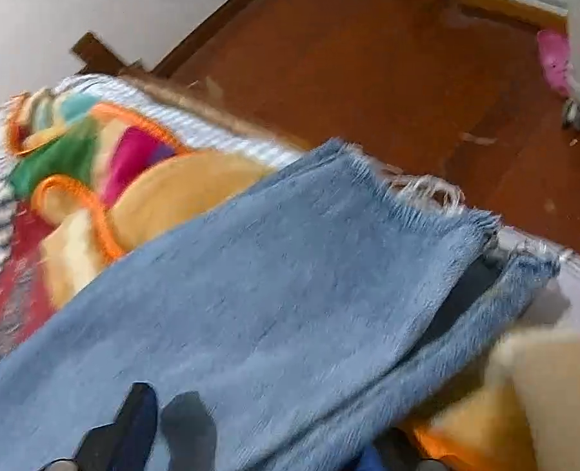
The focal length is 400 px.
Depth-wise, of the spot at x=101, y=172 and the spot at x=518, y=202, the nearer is the spot at x=101, y=172.
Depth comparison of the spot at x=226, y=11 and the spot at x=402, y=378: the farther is the spot at x=226, y=11.
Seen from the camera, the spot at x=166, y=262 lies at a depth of 6.3 inches.
